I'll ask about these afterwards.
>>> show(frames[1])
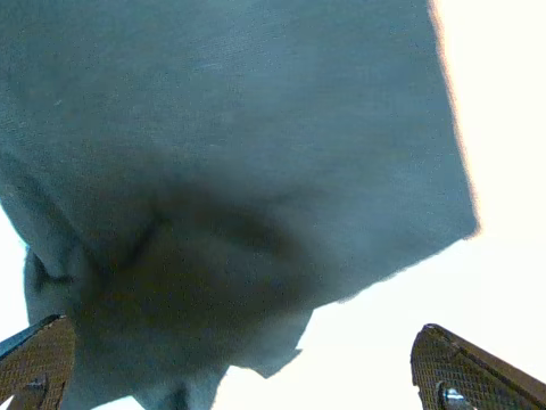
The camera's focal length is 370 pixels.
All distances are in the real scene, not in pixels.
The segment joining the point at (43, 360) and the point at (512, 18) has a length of 38.5 cm.
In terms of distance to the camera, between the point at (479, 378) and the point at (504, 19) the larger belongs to the point at (504, 19).
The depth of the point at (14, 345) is 6.9 cm.
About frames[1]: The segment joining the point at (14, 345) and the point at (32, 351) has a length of 0.5 cm.
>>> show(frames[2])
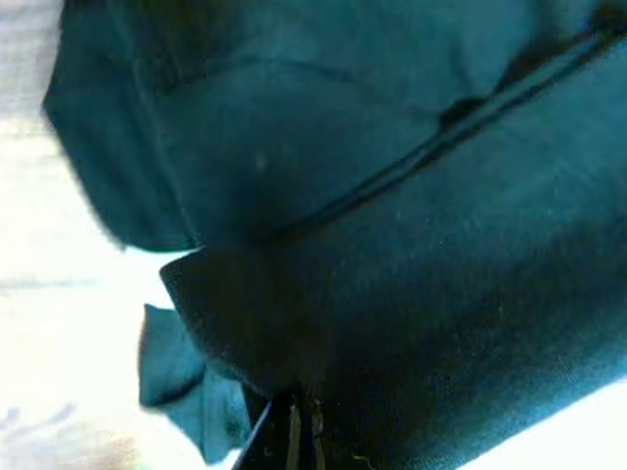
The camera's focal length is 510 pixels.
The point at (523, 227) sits 21.2 cm from the camera.
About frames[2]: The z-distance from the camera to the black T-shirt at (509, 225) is 21.2 cm.
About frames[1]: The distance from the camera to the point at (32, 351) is 7.3 cm.
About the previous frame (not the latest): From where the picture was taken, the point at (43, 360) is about 7.8 cm away.
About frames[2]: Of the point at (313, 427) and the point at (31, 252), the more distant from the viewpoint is the point at (31, 252).
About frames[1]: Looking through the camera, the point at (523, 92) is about 33.7 cm away.
